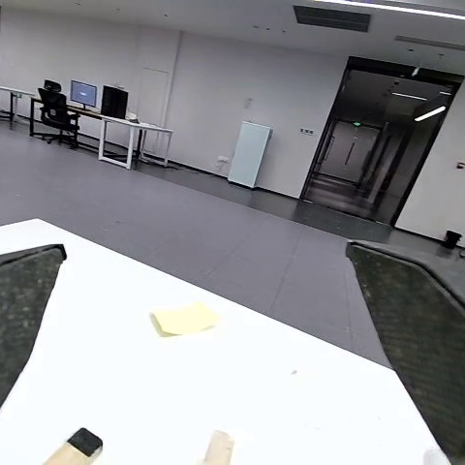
Prompt: Length of the yellow note (longest side)?
Response: Around 0.098 meters.

Prompt: What's the range from the camera to the yellow note?
Response: Around 0.417 meters.

